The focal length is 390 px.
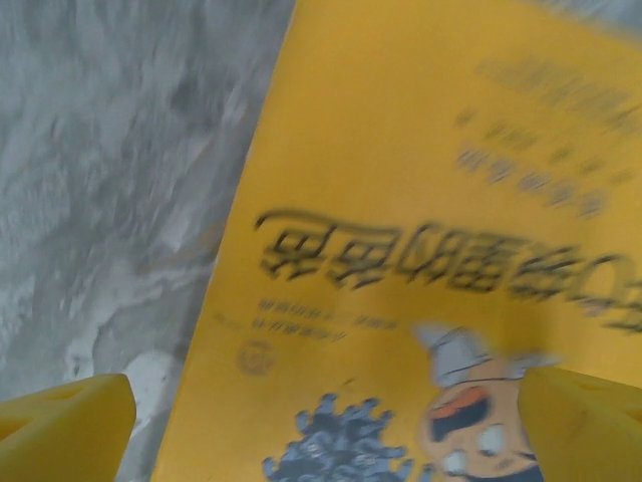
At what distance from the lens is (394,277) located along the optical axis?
120mm

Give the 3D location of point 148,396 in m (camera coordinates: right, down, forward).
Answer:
(-0.054, 0.048, 0.120)

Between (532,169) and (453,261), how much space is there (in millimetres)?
36

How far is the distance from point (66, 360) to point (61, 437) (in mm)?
57

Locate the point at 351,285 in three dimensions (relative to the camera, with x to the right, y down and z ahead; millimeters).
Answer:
(9, 13, 120)

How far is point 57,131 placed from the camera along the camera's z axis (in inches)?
4.32

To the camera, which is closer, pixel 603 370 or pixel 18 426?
pixel 18 426

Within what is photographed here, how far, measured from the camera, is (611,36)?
0.10m

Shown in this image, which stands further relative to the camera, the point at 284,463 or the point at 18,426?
the point at 284,463

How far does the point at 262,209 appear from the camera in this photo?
0.11m

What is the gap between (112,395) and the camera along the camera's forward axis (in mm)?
86

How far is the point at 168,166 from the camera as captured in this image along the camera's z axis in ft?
0.36

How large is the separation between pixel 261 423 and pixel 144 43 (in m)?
0.12

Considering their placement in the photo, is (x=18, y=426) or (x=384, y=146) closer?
(x=18, y=426)

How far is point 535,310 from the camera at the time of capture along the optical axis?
4.74 inches

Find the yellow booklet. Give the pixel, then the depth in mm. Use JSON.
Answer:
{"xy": [401, 201], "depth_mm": 117}

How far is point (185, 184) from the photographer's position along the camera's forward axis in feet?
0.37
